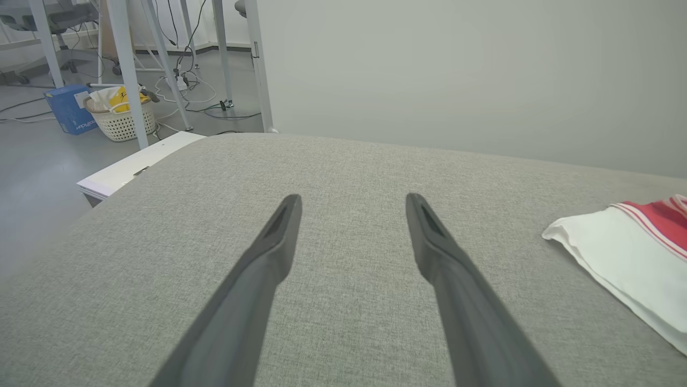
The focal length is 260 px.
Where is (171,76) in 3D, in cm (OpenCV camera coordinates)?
(-75.9, -48.3, 114.6)

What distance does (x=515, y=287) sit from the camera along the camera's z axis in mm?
201

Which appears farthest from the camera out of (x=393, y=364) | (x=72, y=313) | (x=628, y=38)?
(x=628, y=38)

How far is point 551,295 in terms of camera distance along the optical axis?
0.20m

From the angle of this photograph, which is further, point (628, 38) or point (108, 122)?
point (108, 122)

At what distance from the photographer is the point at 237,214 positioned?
0.868ft

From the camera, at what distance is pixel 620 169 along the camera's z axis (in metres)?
0.57

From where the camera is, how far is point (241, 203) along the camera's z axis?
10.96 inches

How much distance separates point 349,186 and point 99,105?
1.46 meters

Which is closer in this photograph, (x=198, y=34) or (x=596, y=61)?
(x=596, y=61)

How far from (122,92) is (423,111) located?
138.8cm

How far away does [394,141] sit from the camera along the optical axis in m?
0.66

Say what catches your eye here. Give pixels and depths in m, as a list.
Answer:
- white basket (121, 118): 1.119 m
- blue box (67, 108): 1.141 m
- white sleeve (612, 252): 0.226 m

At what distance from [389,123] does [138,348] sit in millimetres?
591

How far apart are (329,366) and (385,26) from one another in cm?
56.7

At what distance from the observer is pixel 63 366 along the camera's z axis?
6.11 inches

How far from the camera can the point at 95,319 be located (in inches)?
7.10

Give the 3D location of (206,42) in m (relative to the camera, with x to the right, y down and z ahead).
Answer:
(-1.396, -1.465, 2.664)
